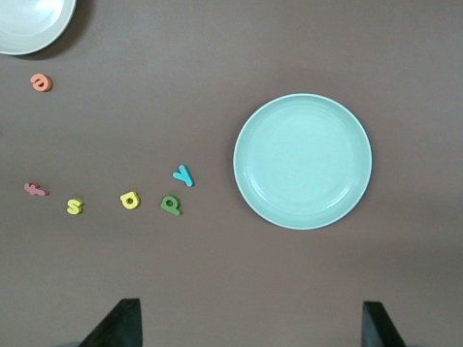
To grasp the blue plate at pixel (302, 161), the jaws have to slide right.
The range from the camera to the blue plate is 56.2 centimetres.
